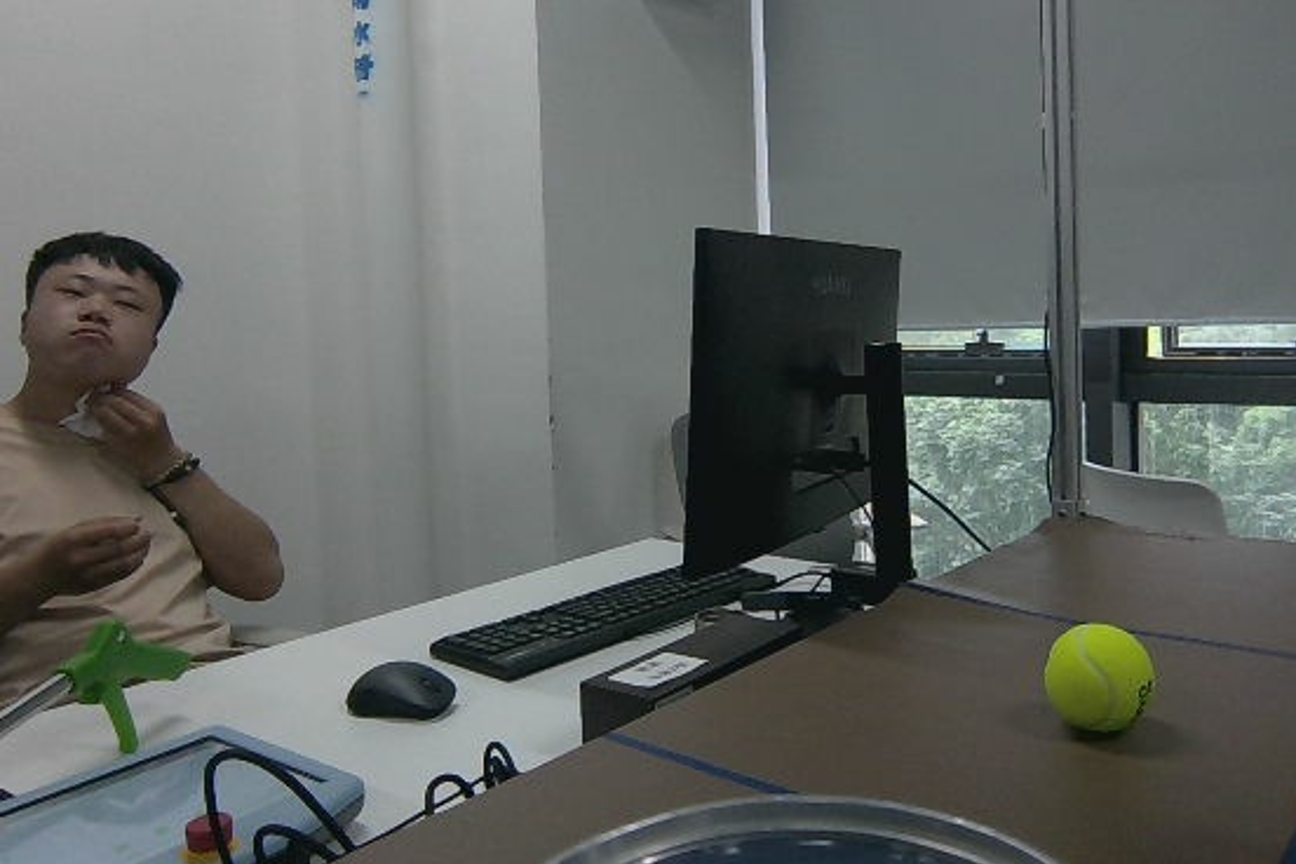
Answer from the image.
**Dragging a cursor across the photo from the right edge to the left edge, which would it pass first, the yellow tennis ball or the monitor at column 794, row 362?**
The yellow tennis ball

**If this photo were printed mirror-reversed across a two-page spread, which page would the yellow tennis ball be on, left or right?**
Left

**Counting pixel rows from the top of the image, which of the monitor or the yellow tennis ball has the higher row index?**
The yellow tennis ball

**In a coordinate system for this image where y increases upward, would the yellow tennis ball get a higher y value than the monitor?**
No

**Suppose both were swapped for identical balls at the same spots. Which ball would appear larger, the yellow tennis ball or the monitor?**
The yellow tennis ball

